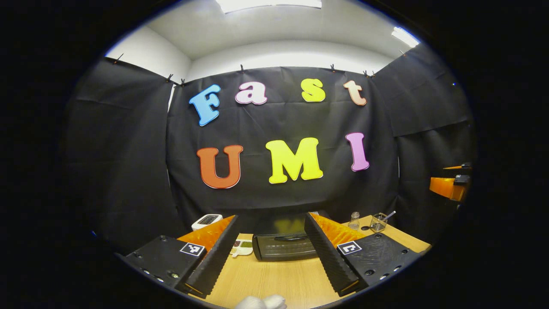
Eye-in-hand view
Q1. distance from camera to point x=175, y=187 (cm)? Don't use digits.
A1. Seventy-three centimetres.

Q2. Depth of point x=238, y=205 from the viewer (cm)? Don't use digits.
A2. Seventy-five centimetres.

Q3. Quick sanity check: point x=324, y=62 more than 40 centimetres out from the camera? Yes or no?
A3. Yes.

